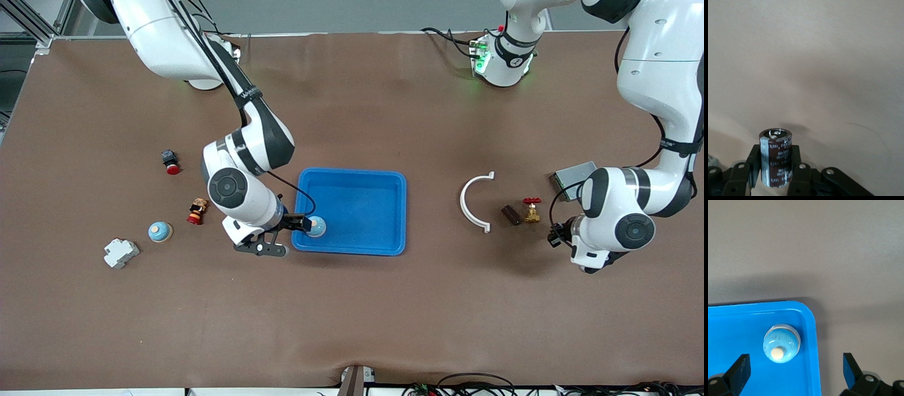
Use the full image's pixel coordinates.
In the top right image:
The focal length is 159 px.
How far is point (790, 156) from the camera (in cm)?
14.8
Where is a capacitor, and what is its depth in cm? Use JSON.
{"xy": [776, 157], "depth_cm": 14.0}
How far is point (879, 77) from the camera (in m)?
0.143
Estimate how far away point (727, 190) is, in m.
0.085
